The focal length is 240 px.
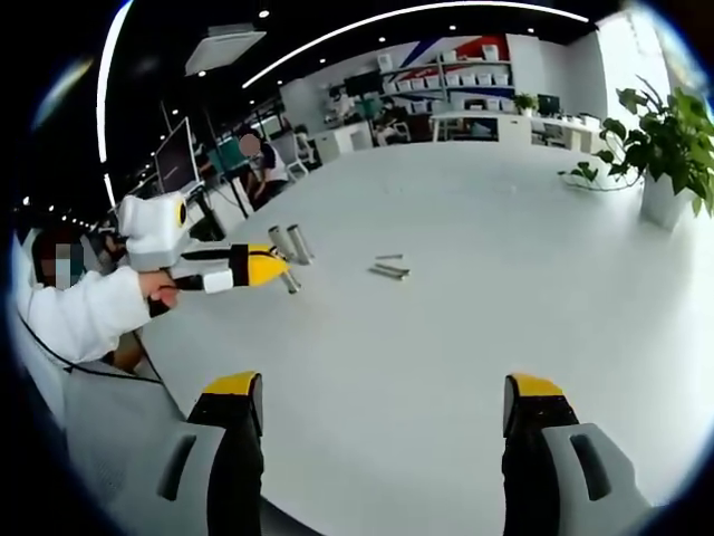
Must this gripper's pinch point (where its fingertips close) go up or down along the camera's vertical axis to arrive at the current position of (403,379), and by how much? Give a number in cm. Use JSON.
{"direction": "down", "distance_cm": 3.2}

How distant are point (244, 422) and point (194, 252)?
7.76 inches

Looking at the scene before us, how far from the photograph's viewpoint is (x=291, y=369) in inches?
8.91

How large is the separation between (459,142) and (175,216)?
1.054 meters

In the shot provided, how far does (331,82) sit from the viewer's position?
4.055m

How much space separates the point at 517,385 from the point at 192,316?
1.583ft

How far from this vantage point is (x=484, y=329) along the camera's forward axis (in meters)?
0.210

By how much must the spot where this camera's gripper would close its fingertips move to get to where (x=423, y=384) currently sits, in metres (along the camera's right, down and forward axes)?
(0.041, 0.035, 0.060)

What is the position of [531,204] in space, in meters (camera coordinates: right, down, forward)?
(0.306, -0.130, 0.364)

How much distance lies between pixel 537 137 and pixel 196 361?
469.7 cm

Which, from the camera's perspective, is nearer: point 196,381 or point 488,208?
point 196,381

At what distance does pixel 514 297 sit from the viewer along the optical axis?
0.227 m

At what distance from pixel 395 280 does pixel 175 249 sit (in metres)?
0.253

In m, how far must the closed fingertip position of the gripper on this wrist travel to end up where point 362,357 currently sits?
0.099

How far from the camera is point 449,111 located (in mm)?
3971

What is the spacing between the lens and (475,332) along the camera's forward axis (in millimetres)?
211

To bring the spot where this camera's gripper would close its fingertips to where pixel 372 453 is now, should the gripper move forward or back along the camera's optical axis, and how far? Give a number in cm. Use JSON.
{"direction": "forward", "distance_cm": 2.1}

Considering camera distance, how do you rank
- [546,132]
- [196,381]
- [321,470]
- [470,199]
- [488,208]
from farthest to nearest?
[546,132] > [470,199] > [488,208] > [196,381] > [321,470]

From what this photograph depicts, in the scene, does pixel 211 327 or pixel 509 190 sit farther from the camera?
pixel 509 190

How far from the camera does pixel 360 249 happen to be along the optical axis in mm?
370

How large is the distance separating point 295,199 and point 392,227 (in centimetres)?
41.6

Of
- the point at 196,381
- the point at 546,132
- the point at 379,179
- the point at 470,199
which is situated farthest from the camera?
the point at 546,132

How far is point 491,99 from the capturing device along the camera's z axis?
342.7cm

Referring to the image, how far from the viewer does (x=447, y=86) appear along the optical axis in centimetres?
365.2

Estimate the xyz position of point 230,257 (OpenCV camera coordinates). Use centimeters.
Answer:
(-14.5, -1.6, 21.3)

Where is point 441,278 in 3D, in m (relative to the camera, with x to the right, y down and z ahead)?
(0.085, 0.007, 0.280)
